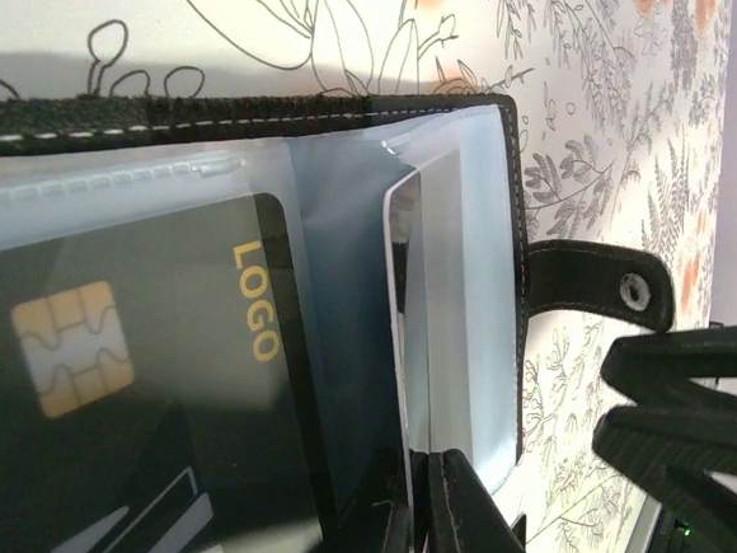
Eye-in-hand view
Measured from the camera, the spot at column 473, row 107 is 12.0 cm away.
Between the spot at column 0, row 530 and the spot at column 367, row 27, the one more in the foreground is the spot at column 0, row 530.
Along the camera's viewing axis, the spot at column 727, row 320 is 60.0 cm out.
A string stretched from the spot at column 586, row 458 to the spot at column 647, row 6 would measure 20.2 cm.
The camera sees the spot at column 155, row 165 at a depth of 6.3 cm.
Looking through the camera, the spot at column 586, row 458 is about 23.3 cm away.
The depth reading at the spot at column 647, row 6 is 23.5 cm.
